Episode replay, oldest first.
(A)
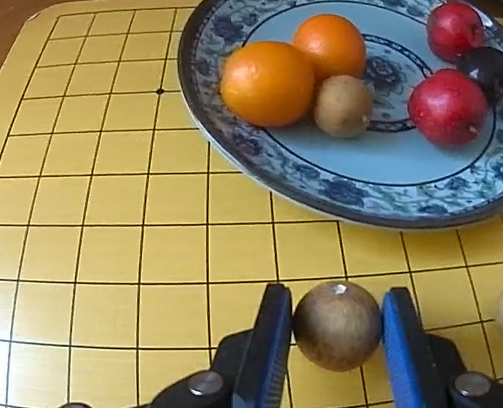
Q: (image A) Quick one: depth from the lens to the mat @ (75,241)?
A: 0.153 m
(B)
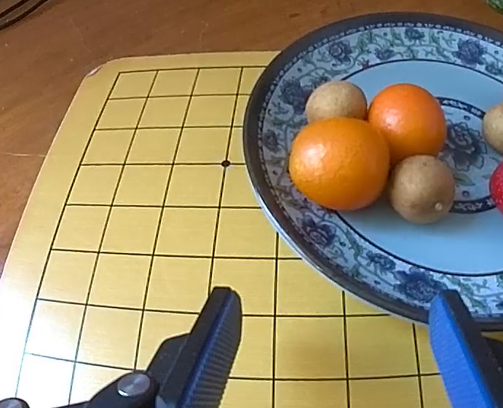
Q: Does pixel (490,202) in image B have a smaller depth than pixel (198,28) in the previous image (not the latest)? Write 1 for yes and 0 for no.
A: 1
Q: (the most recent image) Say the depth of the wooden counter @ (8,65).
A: 0.268 m
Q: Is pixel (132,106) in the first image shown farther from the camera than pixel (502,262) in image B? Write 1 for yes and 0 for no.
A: 1
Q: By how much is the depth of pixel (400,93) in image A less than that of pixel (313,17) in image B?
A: 0.072 m
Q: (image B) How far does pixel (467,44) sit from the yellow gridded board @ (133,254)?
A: 0.195 m
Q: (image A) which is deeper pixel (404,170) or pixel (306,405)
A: pixel (404,170)
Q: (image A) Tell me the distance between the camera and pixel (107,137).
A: 0.178 m
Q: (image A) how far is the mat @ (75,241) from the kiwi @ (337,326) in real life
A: 0.097 m
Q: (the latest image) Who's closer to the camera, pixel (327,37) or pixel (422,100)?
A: pixel (422,100)
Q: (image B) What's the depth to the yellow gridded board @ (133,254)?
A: 0.166 m
